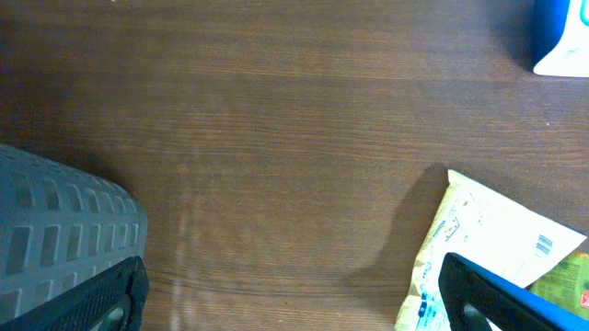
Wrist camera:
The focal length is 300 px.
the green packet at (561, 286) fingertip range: 13.1 in
